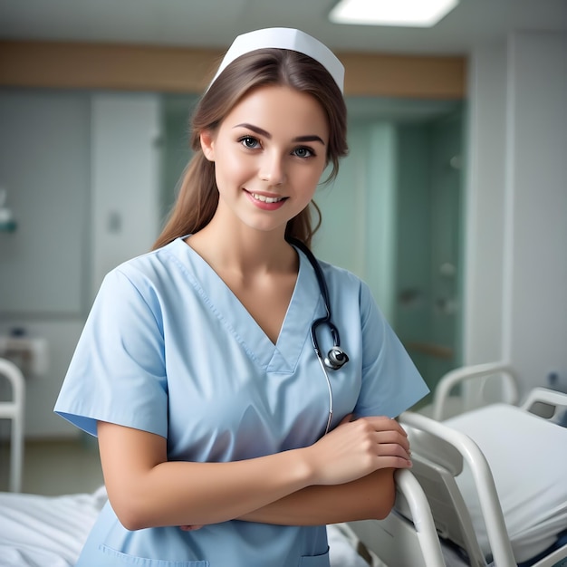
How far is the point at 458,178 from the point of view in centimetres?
379

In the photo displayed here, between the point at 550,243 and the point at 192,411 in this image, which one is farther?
the point at 550,243

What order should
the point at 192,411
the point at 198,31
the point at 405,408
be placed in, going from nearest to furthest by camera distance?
the point at 192,411, the point at 405,408, the point at 198,31

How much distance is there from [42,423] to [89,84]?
1.84 m

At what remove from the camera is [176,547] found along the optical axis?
0.90 metres

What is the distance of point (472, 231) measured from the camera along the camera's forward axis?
371 centimetres

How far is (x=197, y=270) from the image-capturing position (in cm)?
99

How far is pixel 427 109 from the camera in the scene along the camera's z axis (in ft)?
12.5

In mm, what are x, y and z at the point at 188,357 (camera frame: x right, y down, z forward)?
(-129, 101, 907)

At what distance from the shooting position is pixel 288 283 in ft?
3.53

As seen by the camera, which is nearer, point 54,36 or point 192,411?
point 192,411

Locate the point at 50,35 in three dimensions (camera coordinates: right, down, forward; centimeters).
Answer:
(-119, -126, 339)

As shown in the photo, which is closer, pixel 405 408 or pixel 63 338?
pixel 405 408

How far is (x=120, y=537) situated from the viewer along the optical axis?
921mm

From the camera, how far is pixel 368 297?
1096mm

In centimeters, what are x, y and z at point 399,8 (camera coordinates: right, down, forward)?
(56, -132, 319)

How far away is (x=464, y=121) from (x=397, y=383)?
301cm

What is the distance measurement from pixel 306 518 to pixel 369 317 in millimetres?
340

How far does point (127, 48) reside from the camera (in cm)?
352

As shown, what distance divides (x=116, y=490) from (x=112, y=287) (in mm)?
264

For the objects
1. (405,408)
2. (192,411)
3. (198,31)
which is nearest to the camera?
(192,411)

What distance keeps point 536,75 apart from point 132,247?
2.34m

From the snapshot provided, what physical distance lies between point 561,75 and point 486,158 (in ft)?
1.83
